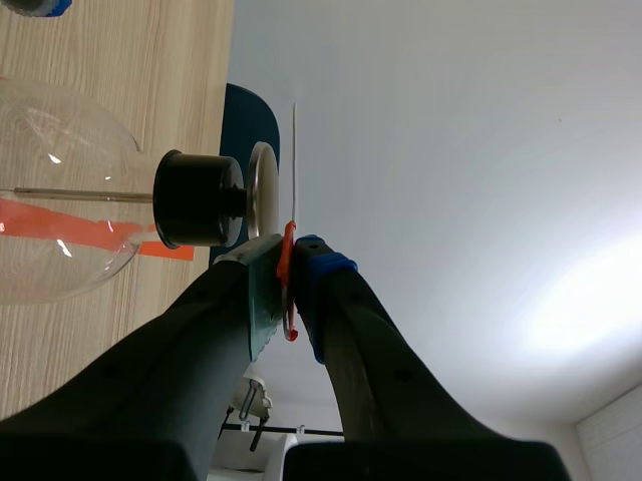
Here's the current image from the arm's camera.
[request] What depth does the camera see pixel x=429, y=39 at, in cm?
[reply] 90.3 cm
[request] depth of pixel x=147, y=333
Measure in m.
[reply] 0.073 m
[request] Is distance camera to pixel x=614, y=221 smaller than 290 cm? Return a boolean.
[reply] True
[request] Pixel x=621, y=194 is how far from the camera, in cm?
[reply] 115.4 cm
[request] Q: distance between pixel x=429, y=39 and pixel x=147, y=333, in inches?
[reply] 39.2 in
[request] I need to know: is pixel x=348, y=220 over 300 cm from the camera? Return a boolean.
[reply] False
